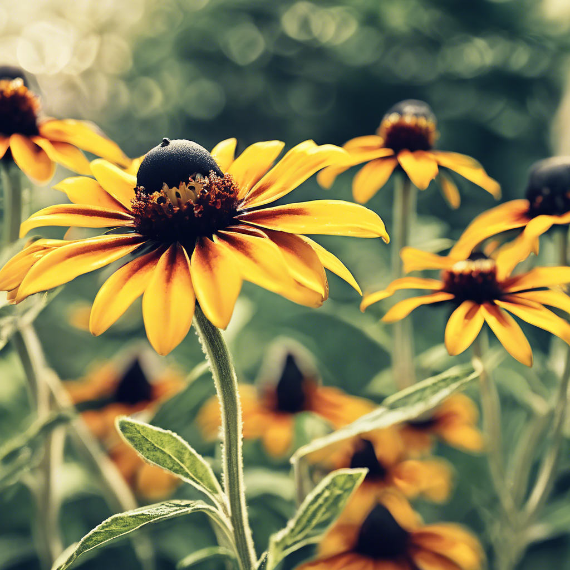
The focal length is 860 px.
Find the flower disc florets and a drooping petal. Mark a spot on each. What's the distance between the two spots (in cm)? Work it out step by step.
Flower disc florets: at (472, 280), depth ≈ 25.9 cm
Drooping petal: at (319, 219), depth ≈ 21.5 cm
Gap in the image plane ≈ 5.0 cm
Depth gap = 25.9 − 21.5 = 4.4 cm
Total distance = √(gap in the image plane² + depth gap²) = √(5.0² + 4.4²) = 6.7 cm
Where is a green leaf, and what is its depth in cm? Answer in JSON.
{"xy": [398, 407], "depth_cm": 23.6}
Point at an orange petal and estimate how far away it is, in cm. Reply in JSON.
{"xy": [75, 217], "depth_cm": 22.8}
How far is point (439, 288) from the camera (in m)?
0.269
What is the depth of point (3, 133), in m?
0.282
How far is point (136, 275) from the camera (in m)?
0.209
